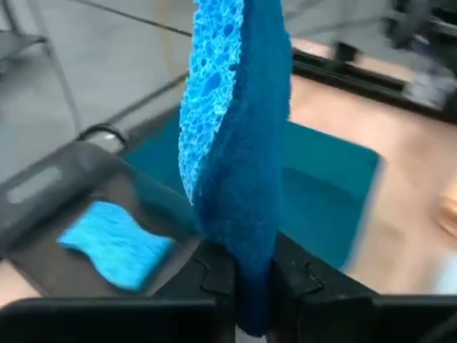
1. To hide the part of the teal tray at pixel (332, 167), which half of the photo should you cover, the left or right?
right
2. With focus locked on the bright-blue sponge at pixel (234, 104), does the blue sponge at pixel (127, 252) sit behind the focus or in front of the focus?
behind the focus
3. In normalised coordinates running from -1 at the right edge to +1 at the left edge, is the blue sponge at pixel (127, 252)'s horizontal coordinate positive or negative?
positive
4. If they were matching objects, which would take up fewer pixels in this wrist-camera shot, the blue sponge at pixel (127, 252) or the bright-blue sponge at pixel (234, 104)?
the blue sponge
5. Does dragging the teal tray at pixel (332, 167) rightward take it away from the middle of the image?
yes
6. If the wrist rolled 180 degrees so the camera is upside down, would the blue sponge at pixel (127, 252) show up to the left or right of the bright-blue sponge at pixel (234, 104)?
right
